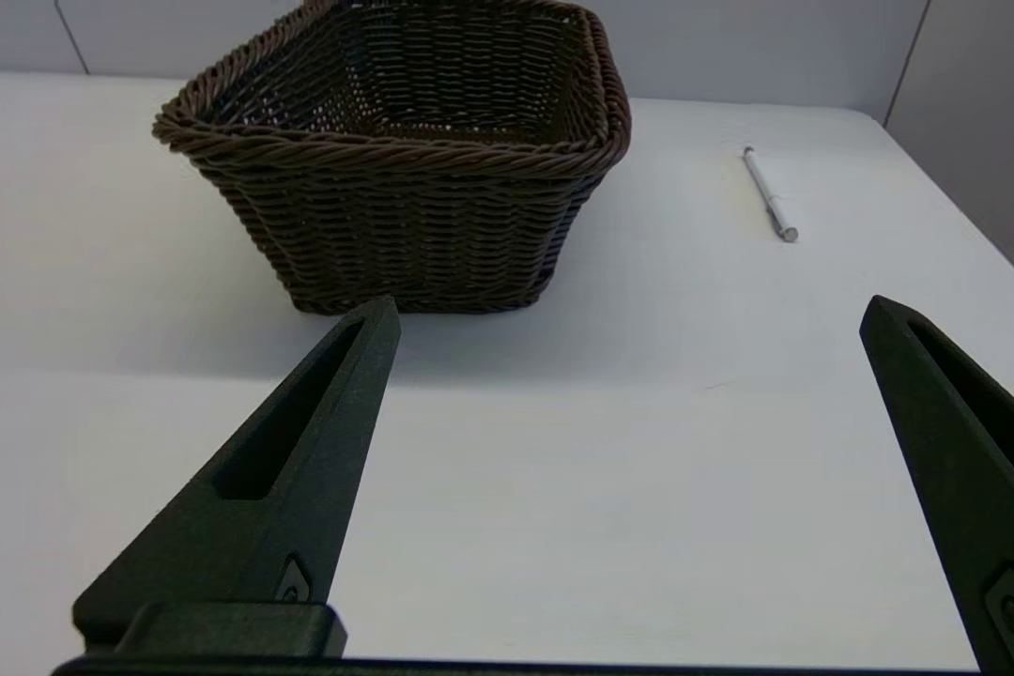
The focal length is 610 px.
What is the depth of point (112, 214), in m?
0.408
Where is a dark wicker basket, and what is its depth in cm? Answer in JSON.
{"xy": [447, 97], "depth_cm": 48.5}
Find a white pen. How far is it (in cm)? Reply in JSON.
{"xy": [785, 233], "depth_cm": 41.1}
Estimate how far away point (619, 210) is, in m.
0.437
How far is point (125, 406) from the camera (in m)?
0.273
